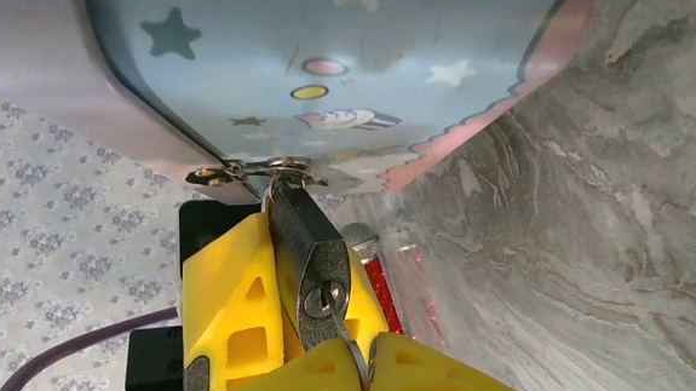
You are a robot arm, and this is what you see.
Query: Tell me whether the jaws would still fall short of the metal hasp at (x=266, y=172) once pushed 2 cm along their axis.
Result: Yes.
Query: Could you tell me the side and height adjustment to line the gripper up with the tin at (x=334, y=2) (centimeters)?
Result: Left: 0.4 cm / up: 6.7 cm.
Query: Work out where to send the fingers, relative to themselves, to reach the padlock at (x=318, y=273). Report lengths in centimeters.
Result: Left: 1.0 cm / up: 0.6 cm / forward: 2.2 cm.
